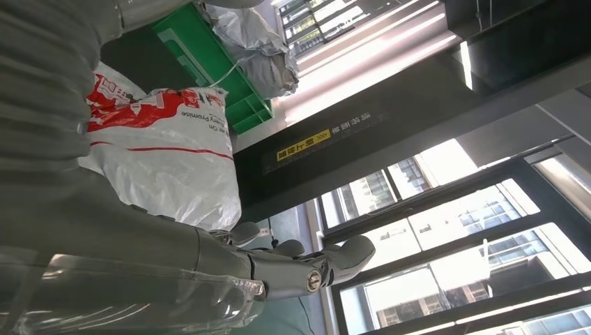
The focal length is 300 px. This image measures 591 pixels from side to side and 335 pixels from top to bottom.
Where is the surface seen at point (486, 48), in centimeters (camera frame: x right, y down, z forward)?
(27.0, -17.3, 41.8)

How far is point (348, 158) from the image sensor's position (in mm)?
432

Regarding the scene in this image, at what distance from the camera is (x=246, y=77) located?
66.3cm

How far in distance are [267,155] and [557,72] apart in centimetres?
40.2

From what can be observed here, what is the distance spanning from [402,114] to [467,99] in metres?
0.083

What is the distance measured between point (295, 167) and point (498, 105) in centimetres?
28.4

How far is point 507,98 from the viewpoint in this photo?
14.75 inches

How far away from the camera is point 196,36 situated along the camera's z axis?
0.586 m

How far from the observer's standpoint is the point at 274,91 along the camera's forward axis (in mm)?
666

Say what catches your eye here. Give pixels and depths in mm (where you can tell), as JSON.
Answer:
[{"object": "package", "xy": [167, 149]}, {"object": "box", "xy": [217, 63], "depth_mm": 631}]

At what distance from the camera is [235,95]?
69.0 cm

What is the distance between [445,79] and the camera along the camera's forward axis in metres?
0.422

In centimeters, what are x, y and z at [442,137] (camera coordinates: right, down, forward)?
(20.0, -4.6, 40.3)

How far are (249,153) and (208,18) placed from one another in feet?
0.915

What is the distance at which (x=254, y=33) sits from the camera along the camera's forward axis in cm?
59.7
